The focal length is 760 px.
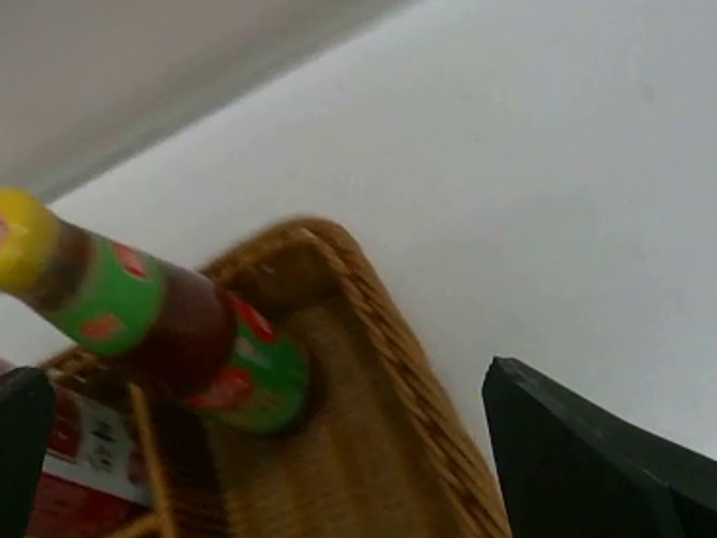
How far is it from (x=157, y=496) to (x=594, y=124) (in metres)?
0.290

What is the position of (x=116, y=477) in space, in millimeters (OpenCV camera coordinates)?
(-101, 87, 308)

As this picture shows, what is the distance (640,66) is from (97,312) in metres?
0.321

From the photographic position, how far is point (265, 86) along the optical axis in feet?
1.731

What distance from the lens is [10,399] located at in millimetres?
123

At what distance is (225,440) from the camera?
379 mm

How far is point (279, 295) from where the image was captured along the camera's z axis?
0.379 m

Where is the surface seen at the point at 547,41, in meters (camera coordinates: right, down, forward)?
(0.109, -0.132, 0.454)

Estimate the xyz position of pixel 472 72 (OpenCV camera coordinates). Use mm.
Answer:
(67, -117, 464)

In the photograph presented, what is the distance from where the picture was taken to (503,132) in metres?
0.434

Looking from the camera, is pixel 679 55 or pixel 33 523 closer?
pixel 33 523

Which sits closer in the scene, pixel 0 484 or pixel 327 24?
pixel 0 484

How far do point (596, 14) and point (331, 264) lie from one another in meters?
0.231

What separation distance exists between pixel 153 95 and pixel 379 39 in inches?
6.33

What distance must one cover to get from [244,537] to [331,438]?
2.44 inches

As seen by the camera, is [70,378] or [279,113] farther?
[279,113]

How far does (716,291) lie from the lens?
0.351 meters

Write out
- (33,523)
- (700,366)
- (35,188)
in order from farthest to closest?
(35,188), (700,366), (33,523)

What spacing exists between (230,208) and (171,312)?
0.713 feet

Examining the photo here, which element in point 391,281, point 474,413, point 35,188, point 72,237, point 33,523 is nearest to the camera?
point 72,237

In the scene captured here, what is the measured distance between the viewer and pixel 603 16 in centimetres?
44.8

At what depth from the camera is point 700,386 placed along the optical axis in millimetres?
334

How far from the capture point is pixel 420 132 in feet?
1.495
